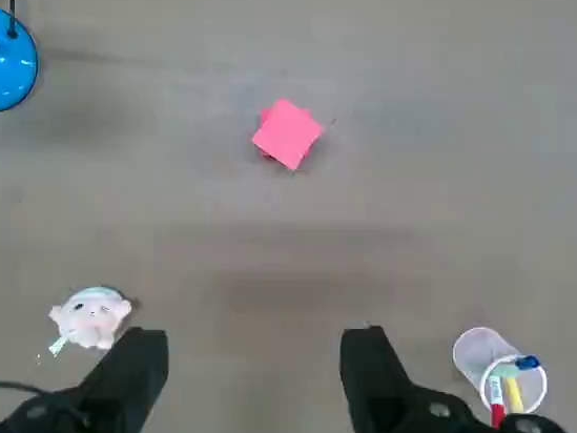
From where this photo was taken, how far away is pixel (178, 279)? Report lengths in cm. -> 60.4 cm
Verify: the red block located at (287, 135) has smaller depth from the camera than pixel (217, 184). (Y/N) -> Y
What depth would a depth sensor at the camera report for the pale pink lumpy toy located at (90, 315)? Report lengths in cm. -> 55.5 cm
